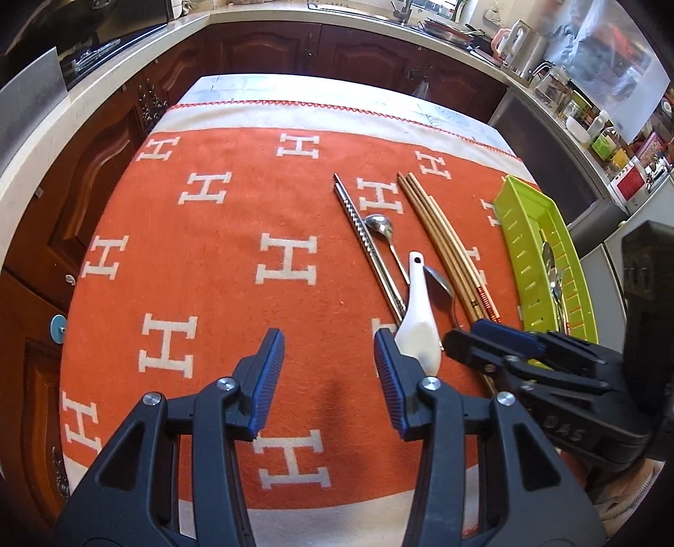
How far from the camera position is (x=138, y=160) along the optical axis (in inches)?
8.86

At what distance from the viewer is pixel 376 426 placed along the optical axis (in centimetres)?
15.2

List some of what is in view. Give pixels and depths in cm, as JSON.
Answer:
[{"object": "white ceramic spoon", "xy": [414, 327], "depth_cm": 17.6}, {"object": "orange blanket", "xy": [219, 261], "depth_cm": 19.1}, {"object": "steel chopsticks", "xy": [362, 235], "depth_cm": 22.3}]

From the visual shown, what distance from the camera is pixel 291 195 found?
23.4 cm

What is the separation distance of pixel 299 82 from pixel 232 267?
1.223 ft

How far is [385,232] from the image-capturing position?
8.95 inches

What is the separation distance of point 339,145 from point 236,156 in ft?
0.393

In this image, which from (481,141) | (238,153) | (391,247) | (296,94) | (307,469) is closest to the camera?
(307,469)

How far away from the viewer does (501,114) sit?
73.8 cm

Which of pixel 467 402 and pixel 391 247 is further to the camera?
pixel 391 247

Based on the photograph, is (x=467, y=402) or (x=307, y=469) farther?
(x=307, y=469)

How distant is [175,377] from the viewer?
0.469 feet

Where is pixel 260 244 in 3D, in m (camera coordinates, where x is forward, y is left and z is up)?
(0.204, 0.055, 0.016)

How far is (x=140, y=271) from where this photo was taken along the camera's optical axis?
0.563 feet

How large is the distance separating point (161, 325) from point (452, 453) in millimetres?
190

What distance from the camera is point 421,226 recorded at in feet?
0.807

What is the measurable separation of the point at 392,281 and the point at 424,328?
0.048 metres

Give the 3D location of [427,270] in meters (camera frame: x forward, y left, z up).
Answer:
(0.209, -0.084, -0.005)
